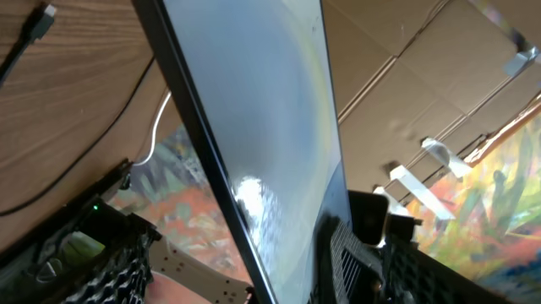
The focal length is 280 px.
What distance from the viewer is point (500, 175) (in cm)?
94.0

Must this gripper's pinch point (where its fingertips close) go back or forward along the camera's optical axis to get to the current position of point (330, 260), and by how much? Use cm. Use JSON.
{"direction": "forward", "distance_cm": 2.6}

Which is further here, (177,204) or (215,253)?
(215,253)

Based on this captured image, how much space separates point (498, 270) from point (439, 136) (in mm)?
682

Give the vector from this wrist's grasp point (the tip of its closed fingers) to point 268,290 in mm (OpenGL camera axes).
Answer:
(0, -11, 7)

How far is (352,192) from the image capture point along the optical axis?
225 mm

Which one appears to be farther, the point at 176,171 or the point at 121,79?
the point at 176,171

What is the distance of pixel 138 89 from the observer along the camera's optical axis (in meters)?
0.441

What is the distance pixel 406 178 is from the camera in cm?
100.4

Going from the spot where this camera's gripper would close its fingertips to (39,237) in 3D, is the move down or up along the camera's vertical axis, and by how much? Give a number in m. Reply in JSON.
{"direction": "down", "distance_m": 0.096}

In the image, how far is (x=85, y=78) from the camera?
300 millimetres

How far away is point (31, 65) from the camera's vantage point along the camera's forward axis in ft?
0.742

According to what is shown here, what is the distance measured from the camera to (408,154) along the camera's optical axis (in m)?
0.963

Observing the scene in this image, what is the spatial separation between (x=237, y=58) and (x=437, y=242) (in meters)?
1.305

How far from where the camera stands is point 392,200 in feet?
3.463

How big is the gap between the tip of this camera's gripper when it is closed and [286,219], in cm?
1.2

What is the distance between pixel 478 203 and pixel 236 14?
1.234 m

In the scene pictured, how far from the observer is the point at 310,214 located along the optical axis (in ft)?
0.362

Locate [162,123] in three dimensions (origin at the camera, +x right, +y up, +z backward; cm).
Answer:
(-28.3, 7.5, -71.3)

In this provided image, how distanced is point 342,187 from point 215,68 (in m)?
0.096

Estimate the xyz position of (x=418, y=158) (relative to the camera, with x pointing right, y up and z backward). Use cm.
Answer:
(51.7, -2.0, -96.4)

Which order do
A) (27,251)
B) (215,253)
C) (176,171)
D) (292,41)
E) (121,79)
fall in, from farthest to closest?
1. (215,253)
2. (176,171)
3. (27,251)
4. (121,79)
5. (292,41)

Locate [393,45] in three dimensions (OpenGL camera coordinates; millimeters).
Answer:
(365, 322, -817)

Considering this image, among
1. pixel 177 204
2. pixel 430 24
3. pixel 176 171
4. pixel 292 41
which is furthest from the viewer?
pixel 177 204

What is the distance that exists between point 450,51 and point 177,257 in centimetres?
89.9

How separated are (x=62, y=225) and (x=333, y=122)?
0.503 metres

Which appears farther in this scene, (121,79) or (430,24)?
(430,24)
